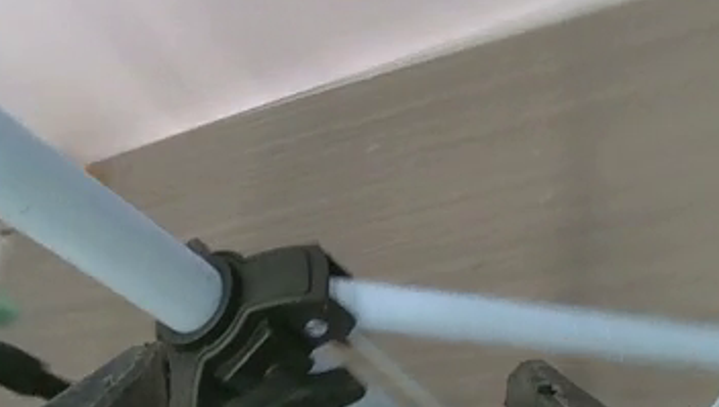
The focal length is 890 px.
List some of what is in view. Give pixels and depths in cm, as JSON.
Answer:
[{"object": "tripod hub", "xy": [266, 328], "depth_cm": 22.1}]

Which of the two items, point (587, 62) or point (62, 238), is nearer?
point (62, 238)

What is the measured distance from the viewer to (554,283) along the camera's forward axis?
1.648 ft

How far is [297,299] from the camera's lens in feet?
0.725

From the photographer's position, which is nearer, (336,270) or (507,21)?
(336,270)

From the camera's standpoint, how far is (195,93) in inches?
29.99

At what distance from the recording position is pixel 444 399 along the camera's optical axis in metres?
0.498

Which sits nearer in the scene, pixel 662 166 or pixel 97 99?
pixel 662 166

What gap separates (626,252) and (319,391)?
0.311 m

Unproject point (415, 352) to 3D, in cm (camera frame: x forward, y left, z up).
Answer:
(52.7, -3.4, -9.0)

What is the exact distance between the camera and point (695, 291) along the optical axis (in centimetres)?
45.4

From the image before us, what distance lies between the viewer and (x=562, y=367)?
0.470 metres

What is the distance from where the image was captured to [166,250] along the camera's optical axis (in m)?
0.213

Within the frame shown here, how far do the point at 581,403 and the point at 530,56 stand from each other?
0.522 metres

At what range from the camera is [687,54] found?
54.5 cm

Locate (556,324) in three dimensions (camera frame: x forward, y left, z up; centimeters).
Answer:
(26.2, -5.9, -3.6)

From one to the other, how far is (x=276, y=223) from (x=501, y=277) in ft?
0.663

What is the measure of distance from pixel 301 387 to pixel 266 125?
52.9cm
